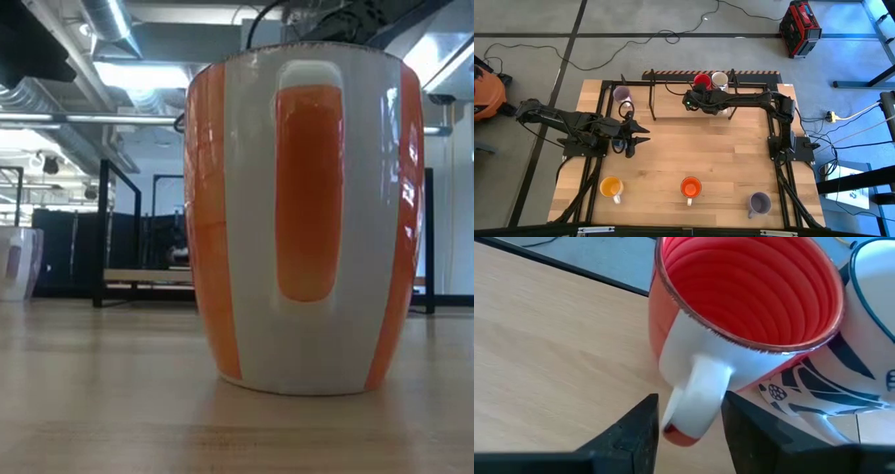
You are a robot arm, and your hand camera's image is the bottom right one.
Input: left/right distance from the fingertips to the white patterned mug @ [867, 330]
(Unit: centimeters) No need to be exact. Return JSON. Use signs: + is left.
Output: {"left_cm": -7}
Input: I'd like the distance from the camera to the white patterned mug @ [867, 330]. (Unit: centimeters) No need to be exact. Return JSON.
Output: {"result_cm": 10}
